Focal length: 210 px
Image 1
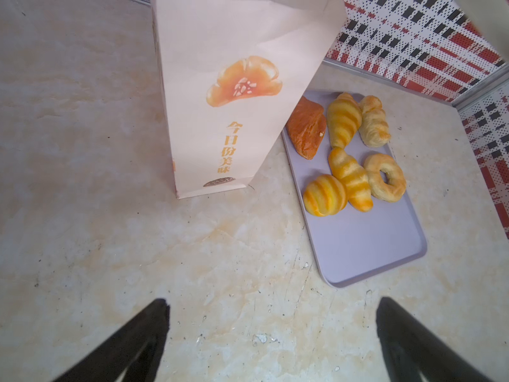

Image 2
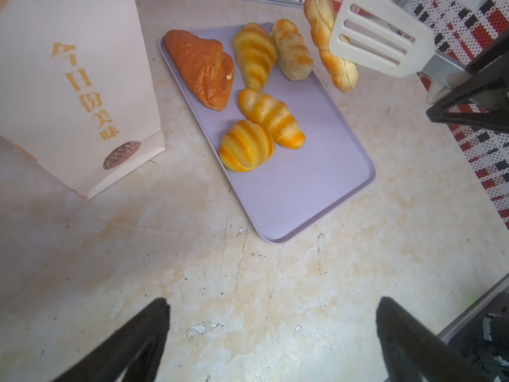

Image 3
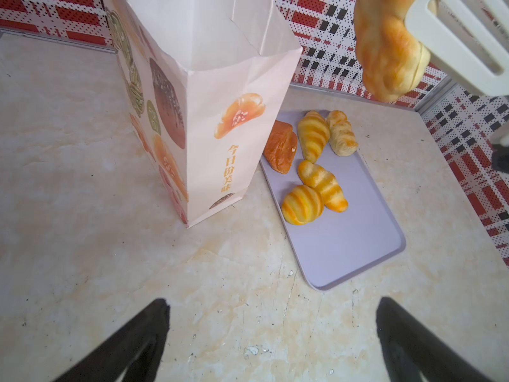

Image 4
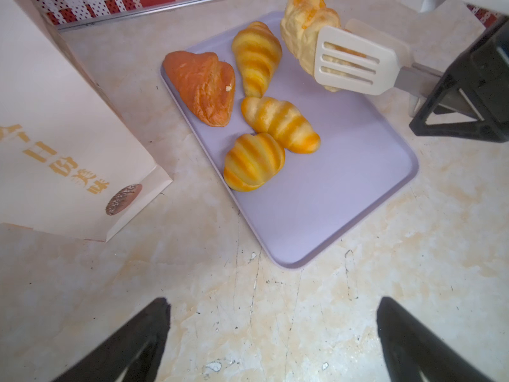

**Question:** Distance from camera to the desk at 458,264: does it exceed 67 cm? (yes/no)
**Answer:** No

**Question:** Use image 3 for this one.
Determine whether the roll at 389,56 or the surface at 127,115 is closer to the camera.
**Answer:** The roll at 389,56

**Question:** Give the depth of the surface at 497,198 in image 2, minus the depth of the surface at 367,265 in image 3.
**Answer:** 10.6 cm

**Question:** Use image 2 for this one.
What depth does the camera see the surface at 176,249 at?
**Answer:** 28.0 cm

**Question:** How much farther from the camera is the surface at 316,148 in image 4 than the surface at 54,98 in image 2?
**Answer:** 14.3 cm

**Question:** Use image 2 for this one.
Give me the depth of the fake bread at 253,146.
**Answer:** 30.1 cm

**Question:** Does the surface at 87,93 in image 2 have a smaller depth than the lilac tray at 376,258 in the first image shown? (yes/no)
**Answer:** Yes

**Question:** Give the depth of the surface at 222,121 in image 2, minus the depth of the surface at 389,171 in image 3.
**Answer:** -19.3 cm

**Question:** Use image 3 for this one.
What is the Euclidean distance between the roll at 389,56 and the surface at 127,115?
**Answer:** 44.0 cm

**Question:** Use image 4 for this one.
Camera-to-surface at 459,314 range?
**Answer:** 25.2 cm

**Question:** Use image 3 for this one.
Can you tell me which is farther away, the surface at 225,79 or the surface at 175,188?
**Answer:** The surface at 175,188

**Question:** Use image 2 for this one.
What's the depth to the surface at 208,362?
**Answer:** 24.9 cm

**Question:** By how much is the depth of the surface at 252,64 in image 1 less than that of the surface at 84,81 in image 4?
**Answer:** 2.2 cm

